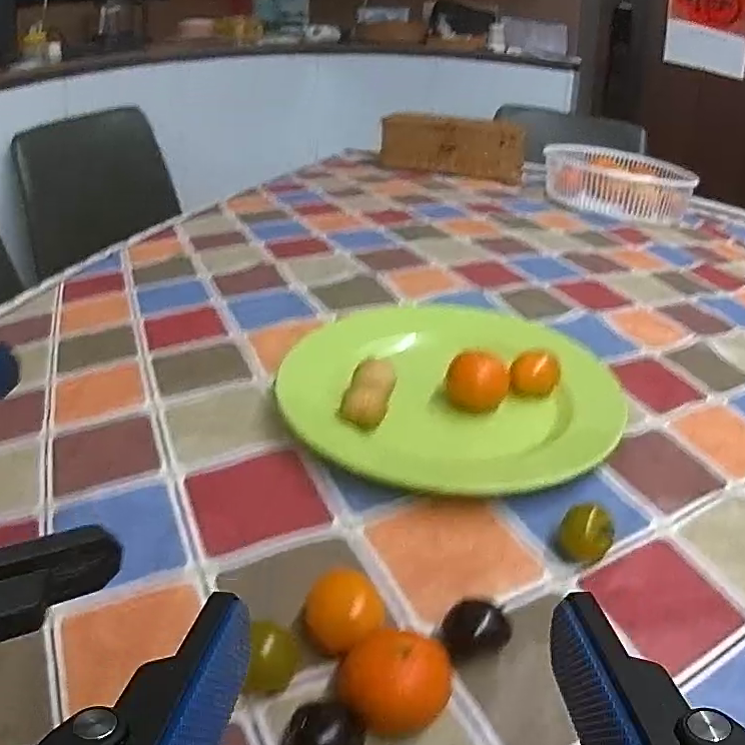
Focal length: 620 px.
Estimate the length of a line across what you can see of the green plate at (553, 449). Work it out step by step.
Actual size ~ 21.6 cm
Opposite edges: (272, 389), (628, 412)
Size in pixels = sqrt((628 - 272)**2 + (412 - 389)**2) = 357 px
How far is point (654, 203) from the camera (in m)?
0.85
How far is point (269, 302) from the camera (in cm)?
52.0
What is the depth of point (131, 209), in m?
1.12
